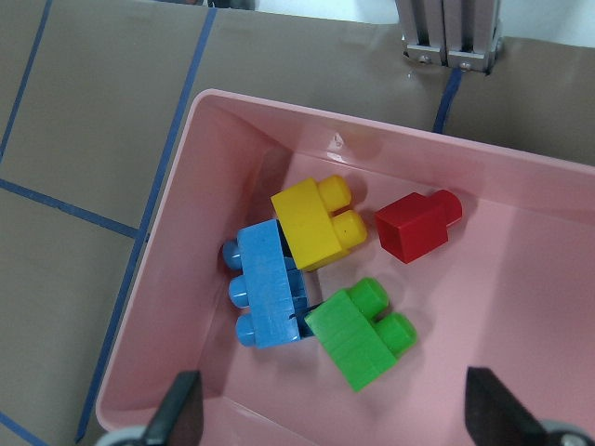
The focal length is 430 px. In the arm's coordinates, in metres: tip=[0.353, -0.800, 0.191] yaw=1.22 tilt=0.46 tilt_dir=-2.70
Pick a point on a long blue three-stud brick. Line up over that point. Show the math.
Long blue three-stud brick: at (268, 283)
Spot straight below the gripper: (390, 346)
Offset right in the image ≈ -0.091 m
Offset up in the image ≈ 0.047 m
Image right, in the arm's axes = (cos(yaw), sin(yaw)) = (cos(1.22), sin(1.22)) = (0.344, 0.939)
Image up, in the arm's axes = (-sin(yaw), cos(yaw)) = (-0.939, 0.344)
Move = offset right × image right + offset up × image up = -0.091 × (0.344, 0.939) + 0.047 × (-0.939, 0.344) = (-0.075, -0.069) m
Goal = tip + move = (0.353, -0.800) + (-0.075, -0.069) = (0.278, -0.869) m
Length of the move = √((-0.075)² + (-0.069)²) = 0.102 m
Already lined up (within 0.02 m)? 0.102 ≥ 0.02, so no
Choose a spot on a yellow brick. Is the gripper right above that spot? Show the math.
Yellow brick: at (315, 223)
Spot straight below the gripper: (390, 346)
Offset right in the image ≈ -0.050 m
Offset up in the image ≈ 0.090 m
Image right, in the arm's axes = (cos(yaw), sin(yaw)) = (cos(1.22), sin(1.22)) = (0.344, 0.939)
Image up, in the arm's axes = (-sin(yaw), cos(yaw)) = (-0.939, 0.344)
Move = offset right × image right + offset up × image up = -0.050 × (0.344, 0.939) + 0.090 × (-0.939, 0.344) = (-0.102, -0.016) m
Goal = tip + move = (0.353, -0.800) + (-0.102, -0.016) = (0.251, -0.816) m
Length of the move = √((-0.102)² + (-0.016)²) = 0.103 m
Lined up (within 0.02 m)? 0.103 ≥ 0.02, so no
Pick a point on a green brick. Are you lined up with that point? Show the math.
Green brick: at (358, 336)
Spot straight below the gripper: (390, 346)
Offset right in the image ≈ -0.022 m
Offset up in the image ≈ 0.007 m
Image right, in the arm's axes = (cos(yaw), sin(yaw)) = (cos(1.22), sin(1.22)) = (0.344, 0.939)
Image up, in the arm's axes = (-sin(yaw), cos(yaw)) = (-0.939, 0.344)
Move = offset right × image right + offset up × image up = -0.022 × (0.344, 0.939) + 0.007 × (-0.939, 0.344) = (-0.014, -0.018) m
Goal = tip + move = (0.353, -0.800) + (-0.014, -0.018) = (0.339, -0.818) m
Length of the move = √((-0.014)² + (-0.018)²) = 0.023 m
Lined up (within 0.02 m)? 0.023 ≥ 0.02, so no
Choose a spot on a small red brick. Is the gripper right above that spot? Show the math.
Small red brick: at (416, 227)
Spot straight below the gripper: (390, 346)
Offset right in the image ≈ 0.025 m
Offset up in the image ≈ 0.078 m
Image right, in the arm's axes = (cos(yaw), sin(yaw)) = (cos(1.22), sin(1.22)) = (0.344, 0.939)
Image up, in the arm's axes = (-sin(yaw), cos(yaw)) = (-0.939, 0.344)
Move = offset right × image right + offset up × image up = 0.025 × (0.344, 0.939) + 0.078 × (-0.939, 0.344) = (-0.065, 0.050) m
Goal = tip + move = (0.353, -0.800) + (-0.065, 0.050) = (0.288, -0.750) m
Length of the move = √((-0.065)² + 0.050²) = 0.082 m
Lined up (within 0.02 m)? 0.082 ≥ 0.02, so no
